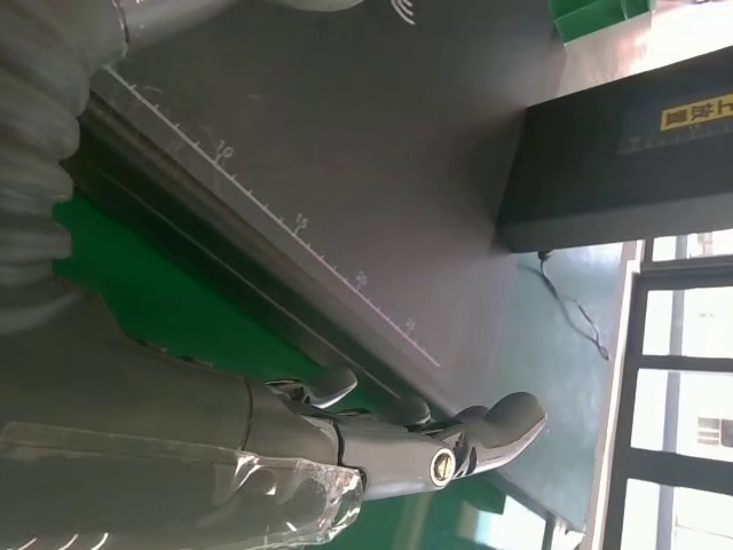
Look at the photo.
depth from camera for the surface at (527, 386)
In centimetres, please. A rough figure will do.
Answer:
Approximately 48 centimetres.
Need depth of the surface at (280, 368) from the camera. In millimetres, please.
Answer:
Estimated at 340 millimetres.
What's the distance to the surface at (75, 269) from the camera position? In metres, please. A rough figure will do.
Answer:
It's about 0.26 metres away.
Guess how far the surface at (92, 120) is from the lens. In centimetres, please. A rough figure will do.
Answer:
Looks like 19 centimetres.
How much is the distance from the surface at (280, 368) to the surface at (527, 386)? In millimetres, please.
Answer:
Estimated: 260 millimetres.
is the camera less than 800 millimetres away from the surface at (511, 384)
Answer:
yes
